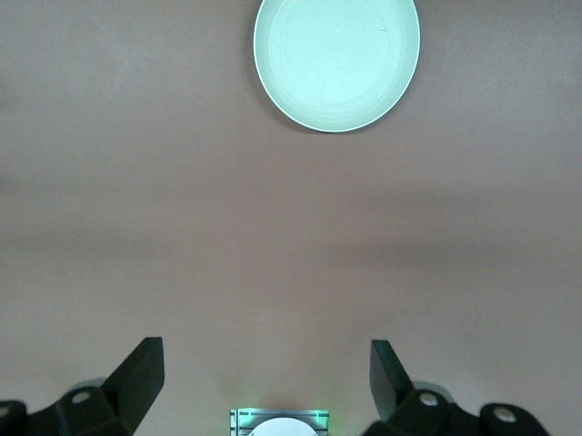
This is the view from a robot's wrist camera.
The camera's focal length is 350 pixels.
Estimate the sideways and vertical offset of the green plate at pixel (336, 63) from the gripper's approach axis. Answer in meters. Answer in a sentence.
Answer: The alignment correction needed for the green plate at pixel (336, 63) in the end effector's frame is 0.08 m to the right and 0.24 m up.
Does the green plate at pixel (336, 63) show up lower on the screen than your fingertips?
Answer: No.
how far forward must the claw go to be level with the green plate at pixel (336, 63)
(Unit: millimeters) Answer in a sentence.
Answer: The forward distance from the fingertips along the gripper's pointing direction to the green plate at pixel (336, 63) is 369 mm.
